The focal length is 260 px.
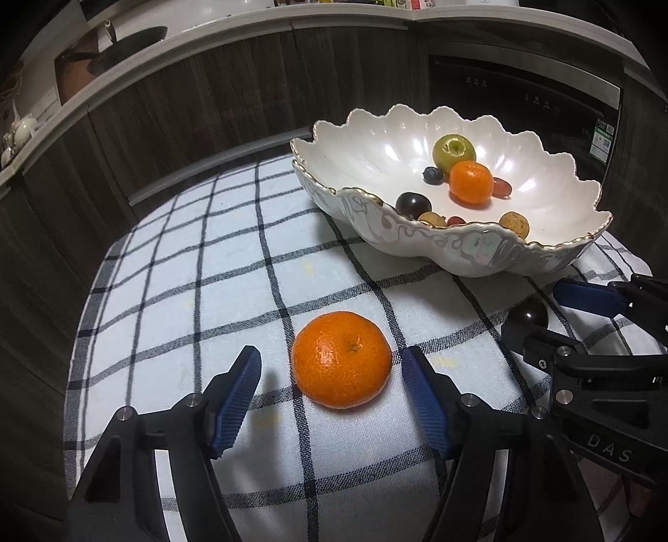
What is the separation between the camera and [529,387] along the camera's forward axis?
103 millimetres

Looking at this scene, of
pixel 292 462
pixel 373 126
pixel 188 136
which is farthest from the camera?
pixel 188 136

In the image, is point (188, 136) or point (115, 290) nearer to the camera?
point (115, 290)

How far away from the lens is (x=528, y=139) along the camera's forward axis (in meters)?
0.198

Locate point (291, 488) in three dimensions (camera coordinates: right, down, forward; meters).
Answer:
(-0.018, 0.096, 0.091)

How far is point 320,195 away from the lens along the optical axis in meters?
0.154

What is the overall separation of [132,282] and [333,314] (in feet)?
0.703

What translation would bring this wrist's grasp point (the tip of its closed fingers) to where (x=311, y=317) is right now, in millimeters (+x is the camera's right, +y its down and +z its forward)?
(-12, -14, 27)

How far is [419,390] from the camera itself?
91mm

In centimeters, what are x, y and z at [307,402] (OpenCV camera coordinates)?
(-1.2, 6.1, 12.2)

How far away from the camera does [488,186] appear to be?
0.603 ft

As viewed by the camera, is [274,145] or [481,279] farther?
[274,145]

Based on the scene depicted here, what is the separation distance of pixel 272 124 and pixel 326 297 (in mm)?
647

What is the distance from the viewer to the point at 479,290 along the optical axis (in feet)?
0.503

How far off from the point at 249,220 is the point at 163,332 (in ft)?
0.443

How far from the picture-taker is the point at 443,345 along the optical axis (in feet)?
0.435

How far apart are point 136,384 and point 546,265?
0.880 feet

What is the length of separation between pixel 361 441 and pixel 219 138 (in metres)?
0.737

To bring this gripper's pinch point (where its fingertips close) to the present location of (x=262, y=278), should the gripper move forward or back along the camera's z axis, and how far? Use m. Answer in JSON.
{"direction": "forward", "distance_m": 0.054}

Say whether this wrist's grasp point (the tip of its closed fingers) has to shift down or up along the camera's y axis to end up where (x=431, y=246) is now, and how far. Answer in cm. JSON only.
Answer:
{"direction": "up", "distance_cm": 5.3}

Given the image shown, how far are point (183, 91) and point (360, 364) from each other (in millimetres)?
730

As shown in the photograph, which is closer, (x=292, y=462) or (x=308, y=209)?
(x=292, y=462)

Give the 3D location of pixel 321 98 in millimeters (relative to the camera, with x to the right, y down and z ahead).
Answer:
(-26, -525, 587)

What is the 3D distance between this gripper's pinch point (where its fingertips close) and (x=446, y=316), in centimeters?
7.4

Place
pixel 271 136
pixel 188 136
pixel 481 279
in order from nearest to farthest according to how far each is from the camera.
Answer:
pixel 481 279 < pixel 188 136 < pixel 271 136

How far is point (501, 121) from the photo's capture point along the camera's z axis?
0.434 metres

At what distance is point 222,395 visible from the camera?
0.077m
